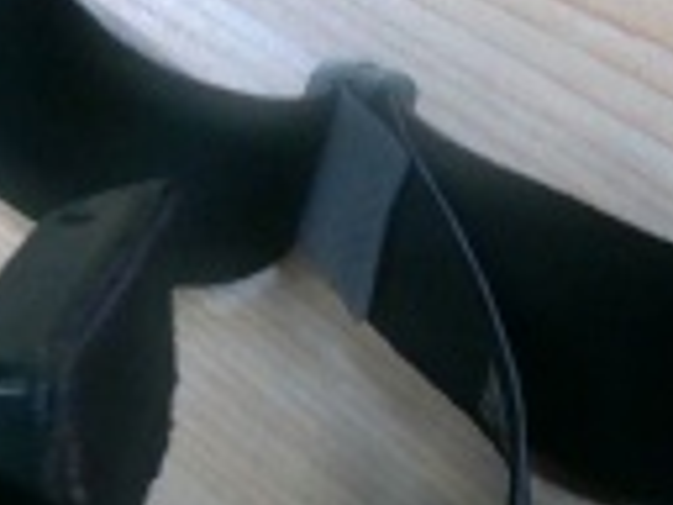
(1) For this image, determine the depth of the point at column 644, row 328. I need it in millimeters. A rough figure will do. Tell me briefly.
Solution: Looks like 119 mm.
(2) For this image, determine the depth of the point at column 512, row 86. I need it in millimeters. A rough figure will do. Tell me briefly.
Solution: Looks like 155 mm.
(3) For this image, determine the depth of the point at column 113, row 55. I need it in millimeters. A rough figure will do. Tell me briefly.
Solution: Looks like 148 mm.
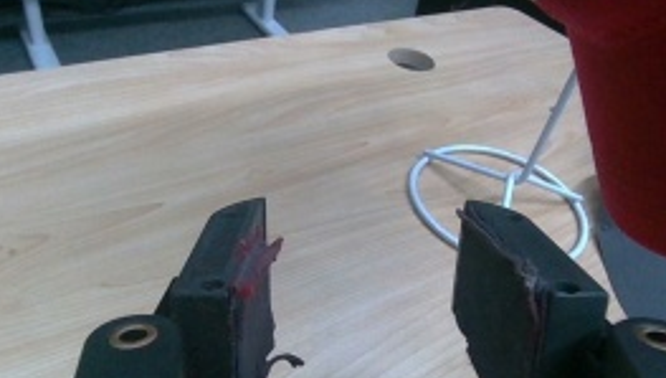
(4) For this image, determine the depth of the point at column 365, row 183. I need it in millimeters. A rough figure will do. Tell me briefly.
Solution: Looks like 410 mm.
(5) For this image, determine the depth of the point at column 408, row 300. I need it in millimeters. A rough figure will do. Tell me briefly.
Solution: Looks like 329 mm.
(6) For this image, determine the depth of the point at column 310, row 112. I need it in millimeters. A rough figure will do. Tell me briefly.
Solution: Looks like 473 mm.
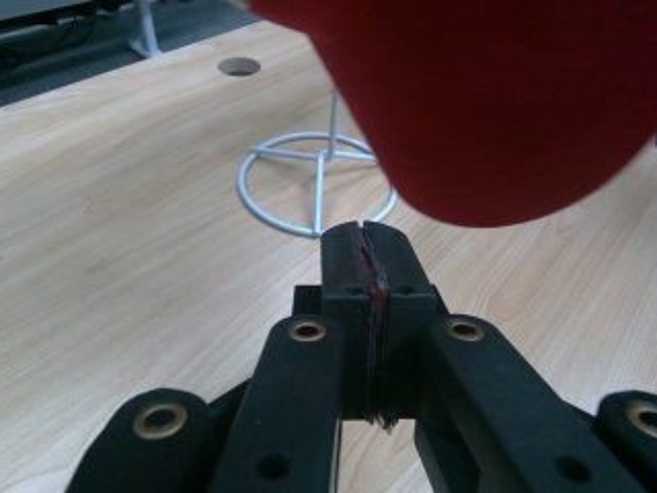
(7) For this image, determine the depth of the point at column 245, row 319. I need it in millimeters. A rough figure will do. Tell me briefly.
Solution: Looks like 284 mm.
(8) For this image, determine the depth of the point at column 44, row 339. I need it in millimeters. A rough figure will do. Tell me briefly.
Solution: Looks like 261 mm.
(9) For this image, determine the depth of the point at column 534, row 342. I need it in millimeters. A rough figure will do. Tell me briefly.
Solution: Looks like 295 mm.
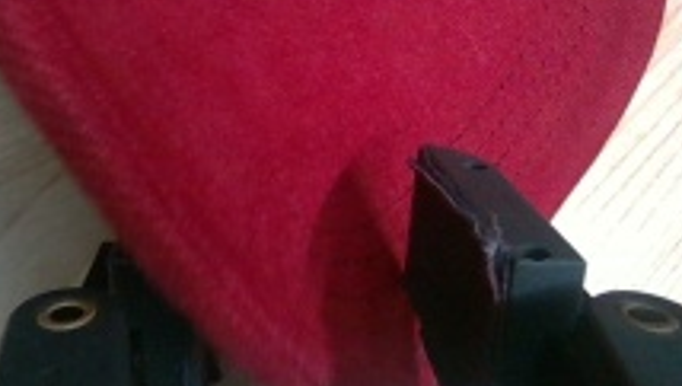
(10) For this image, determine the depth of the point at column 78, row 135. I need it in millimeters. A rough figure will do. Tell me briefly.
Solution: Looks like 85 mm.
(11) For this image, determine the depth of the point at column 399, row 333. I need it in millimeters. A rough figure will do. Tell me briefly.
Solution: Looks like 109 mm.
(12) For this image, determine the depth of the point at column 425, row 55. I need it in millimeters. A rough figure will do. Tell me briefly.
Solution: Looks like 139 mm.
